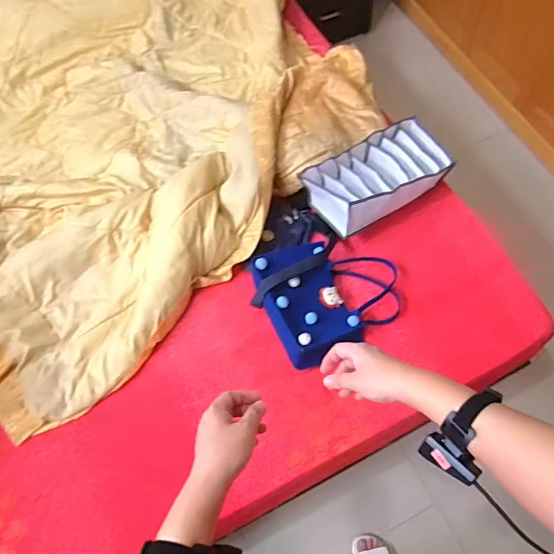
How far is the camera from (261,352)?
115.6 centimetres

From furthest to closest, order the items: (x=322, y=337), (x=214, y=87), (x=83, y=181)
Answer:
(x=214, y=87) > (x=83, y=181) > (x=322, y=337)

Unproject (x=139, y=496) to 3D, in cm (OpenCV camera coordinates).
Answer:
(-32.0, 51.8, 99.4)

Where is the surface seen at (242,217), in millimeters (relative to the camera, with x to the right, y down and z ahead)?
(-90, -155, 1302)

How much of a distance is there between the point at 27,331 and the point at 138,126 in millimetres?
778

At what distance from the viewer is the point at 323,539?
53.45 inches

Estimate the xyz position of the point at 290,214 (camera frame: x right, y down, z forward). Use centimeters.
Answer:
(4.6, -16.7, 133.2)

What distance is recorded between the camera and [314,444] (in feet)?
3.299

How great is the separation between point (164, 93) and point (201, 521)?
4.832ft

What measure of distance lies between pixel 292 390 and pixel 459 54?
6.575 feet

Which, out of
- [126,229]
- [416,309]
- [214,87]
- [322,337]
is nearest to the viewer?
[322,337]

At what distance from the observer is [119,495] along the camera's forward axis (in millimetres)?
996

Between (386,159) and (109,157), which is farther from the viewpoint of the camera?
(109,157)

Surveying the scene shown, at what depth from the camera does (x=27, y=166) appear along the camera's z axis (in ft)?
5.143

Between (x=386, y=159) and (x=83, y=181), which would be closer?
(x=386, y=159)

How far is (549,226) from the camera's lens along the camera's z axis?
6.449ft

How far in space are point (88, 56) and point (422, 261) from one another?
55.50 inches

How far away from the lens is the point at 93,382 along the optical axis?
1132mm

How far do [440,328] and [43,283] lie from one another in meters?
1.084

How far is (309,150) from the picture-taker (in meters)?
1.293

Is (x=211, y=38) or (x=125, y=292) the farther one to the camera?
(x=211, y=38)

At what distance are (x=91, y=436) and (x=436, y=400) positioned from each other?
3.010 feet

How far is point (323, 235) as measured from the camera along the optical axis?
4.295ft
